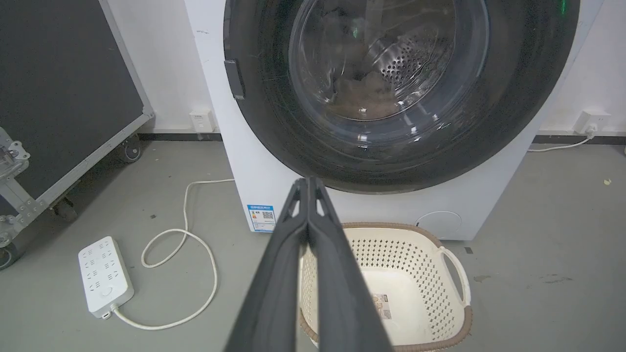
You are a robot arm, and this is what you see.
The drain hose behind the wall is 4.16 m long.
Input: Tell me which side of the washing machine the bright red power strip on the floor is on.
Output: The power strip on the floor is white, not red, and it lies to the left of the washing machine.
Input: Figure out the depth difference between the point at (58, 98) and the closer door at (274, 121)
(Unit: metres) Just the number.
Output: 0.261
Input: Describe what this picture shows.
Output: A gripper points toward a white front-loading washing machine with a cream basket in front of it and a power strip on the grey floor to the left.
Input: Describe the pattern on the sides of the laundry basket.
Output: Rows of small holes
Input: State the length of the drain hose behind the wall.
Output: 4.16 m
